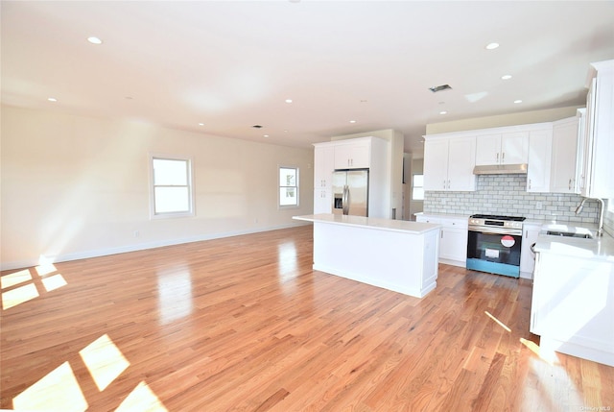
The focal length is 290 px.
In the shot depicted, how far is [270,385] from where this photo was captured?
204cm

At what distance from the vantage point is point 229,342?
2598mm

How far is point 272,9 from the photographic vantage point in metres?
2.09

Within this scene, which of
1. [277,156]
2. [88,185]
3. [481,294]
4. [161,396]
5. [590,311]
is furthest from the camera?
[277,156]

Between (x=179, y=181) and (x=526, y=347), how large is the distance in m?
6.87

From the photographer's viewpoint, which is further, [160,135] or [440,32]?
[160,135]

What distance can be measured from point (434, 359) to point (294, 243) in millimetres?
4903

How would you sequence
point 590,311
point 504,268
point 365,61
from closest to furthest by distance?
point 590,311
point 365,61
point 504,268

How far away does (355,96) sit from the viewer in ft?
13.4

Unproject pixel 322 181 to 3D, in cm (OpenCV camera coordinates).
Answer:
(38, -60, 695)

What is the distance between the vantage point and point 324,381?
207 centimetres

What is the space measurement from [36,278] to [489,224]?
6971 millimetres

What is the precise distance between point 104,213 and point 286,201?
16.6ft

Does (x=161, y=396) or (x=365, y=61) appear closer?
(x=161, y=396)

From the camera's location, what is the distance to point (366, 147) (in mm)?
6078

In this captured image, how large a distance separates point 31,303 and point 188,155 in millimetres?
4261

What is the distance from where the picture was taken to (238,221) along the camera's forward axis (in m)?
8.14

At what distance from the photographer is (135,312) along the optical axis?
10.5 feet

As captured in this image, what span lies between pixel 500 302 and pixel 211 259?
459 centimetres

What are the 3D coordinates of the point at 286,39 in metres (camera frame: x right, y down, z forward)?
(-0.18, -1.45, 2.53)

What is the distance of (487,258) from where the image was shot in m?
4.58

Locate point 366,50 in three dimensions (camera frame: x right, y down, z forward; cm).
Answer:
(55, -146, 271)

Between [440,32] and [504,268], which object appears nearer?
[440,32]
